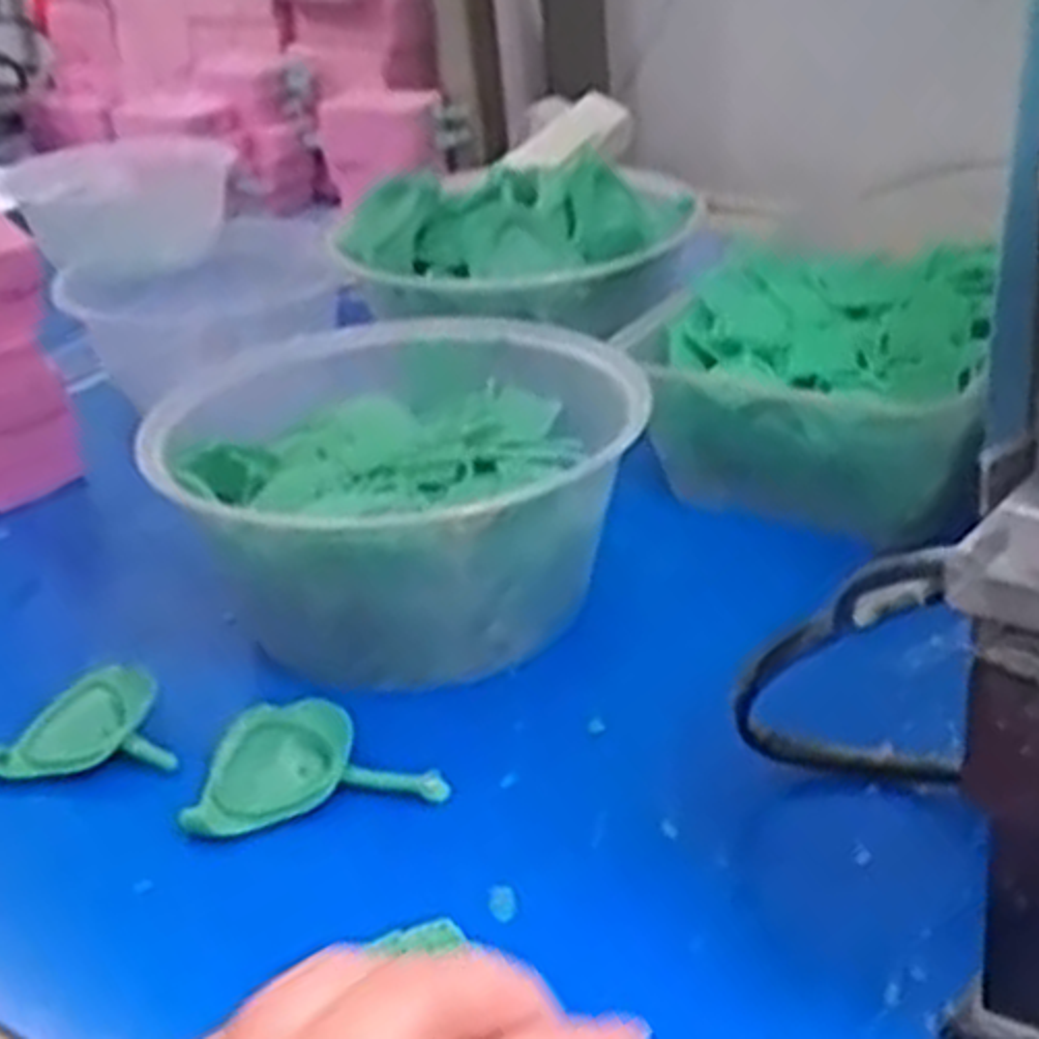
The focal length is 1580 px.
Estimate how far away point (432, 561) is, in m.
0.52
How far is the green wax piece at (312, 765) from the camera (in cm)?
47.0
